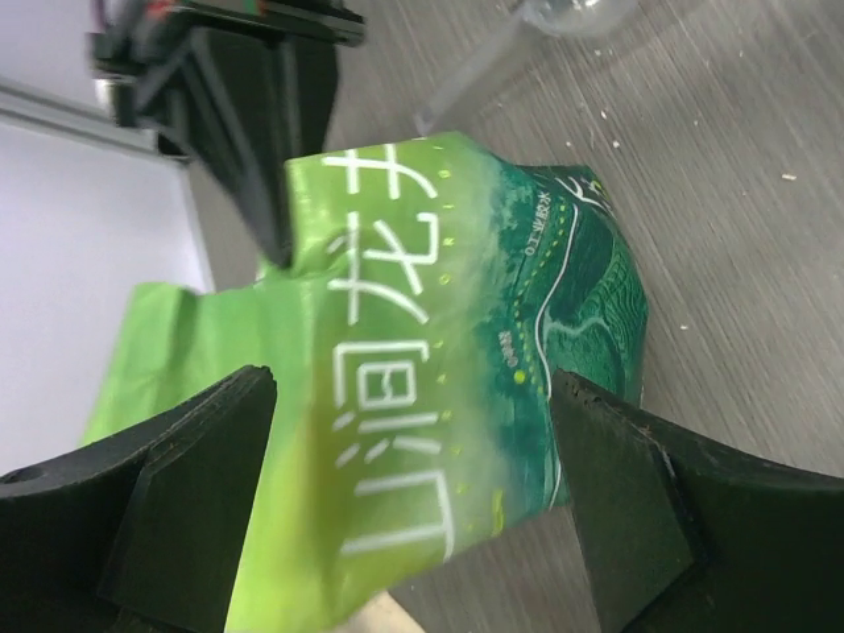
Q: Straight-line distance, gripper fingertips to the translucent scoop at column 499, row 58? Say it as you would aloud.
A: thirty centimetres
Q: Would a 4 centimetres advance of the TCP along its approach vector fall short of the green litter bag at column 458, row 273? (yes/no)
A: yes
